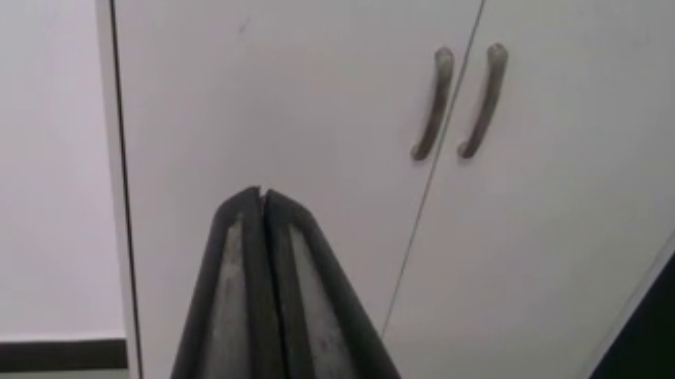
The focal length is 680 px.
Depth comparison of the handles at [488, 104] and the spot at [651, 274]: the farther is the spot at [651, 274].
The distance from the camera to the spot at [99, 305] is 90.0 centimetres.
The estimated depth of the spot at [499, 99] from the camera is 49.8 centimetres.
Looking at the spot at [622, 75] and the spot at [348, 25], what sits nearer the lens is the spot at [348, 25].
